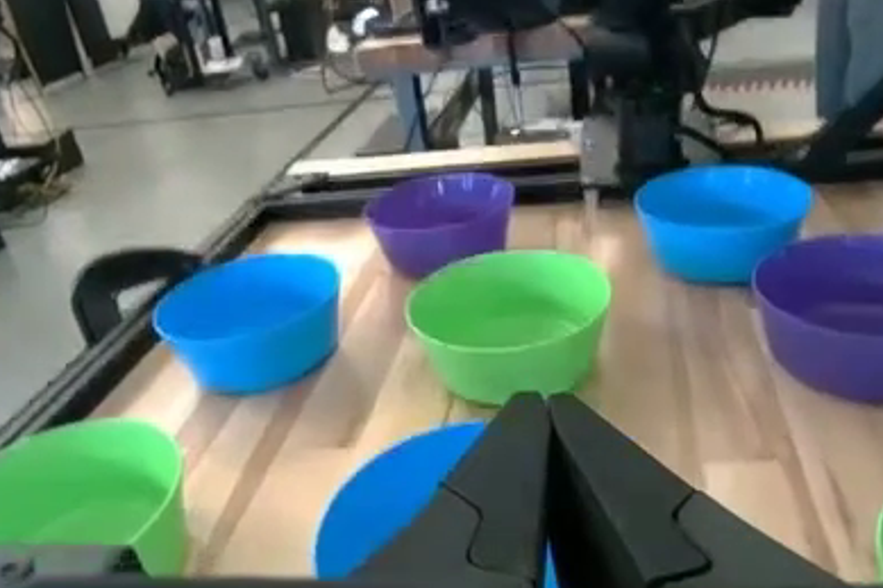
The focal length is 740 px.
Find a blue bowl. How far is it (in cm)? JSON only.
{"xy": [268, 291], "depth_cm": 52.8}
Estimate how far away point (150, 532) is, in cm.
31.6
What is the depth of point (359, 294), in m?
0.57
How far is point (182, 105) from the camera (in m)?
5.24
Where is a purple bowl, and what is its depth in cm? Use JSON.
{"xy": [879, 303], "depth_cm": 44.6}
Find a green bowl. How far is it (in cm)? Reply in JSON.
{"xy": [507, 312], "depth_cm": 49.5}
